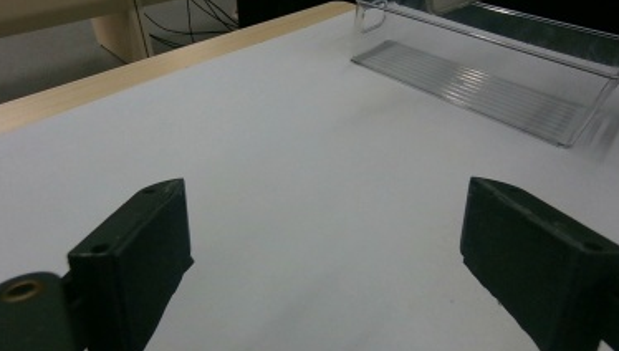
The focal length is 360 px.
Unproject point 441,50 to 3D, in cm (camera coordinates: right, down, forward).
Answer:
(14.4, -13.7, 39.6)

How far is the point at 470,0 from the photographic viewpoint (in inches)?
14.00

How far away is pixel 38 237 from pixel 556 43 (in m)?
0.466

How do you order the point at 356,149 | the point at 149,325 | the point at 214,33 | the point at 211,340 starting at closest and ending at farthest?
the point at 149,325, the point at 211,340, the point at 356,149, the point at 214,33

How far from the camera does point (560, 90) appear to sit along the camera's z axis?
345 mm

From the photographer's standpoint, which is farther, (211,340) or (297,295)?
(297,295)

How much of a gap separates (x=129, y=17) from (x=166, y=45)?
38.1cm

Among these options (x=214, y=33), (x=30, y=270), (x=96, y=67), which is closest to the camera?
(x=30, y=270)

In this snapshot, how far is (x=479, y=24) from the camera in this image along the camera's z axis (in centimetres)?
38.9

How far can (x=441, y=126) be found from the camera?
35.6 cm

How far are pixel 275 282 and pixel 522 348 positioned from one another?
0.459ft

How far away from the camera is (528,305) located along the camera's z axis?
0.079 m

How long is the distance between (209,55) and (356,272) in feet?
1.249

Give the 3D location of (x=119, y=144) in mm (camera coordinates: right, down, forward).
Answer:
(-162, -26, 301)

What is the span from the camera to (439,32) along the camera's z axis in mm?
384

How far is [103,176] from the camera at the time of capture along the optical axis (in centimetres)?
27.2

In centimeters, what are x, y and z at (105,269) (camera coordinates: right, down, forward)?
(-3.7, 1.7, 6.3)

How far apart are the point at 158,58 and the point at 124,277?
1.547 feet

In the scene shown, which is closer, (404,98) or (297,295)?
(297,295)

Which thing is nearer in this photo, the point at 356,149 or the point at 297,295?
the point at 297,295

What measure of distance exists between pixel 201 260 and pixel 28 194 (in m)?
0.144

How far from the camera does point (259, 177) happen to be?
11.15 inches

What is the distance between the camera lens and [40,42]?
193.5cm
